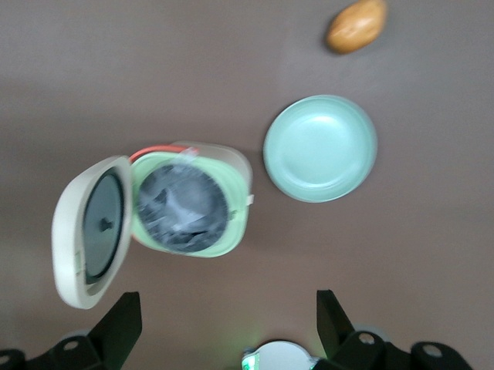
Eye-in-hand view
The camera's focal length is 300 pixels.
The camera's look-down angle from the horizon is 72°.
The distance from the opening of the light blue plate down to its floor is 1.6 cm.
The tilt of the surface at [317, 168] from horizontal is 3°.
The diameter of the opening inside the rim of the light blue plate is 18.6 cm.
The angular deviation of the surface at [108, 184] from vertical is 3°.
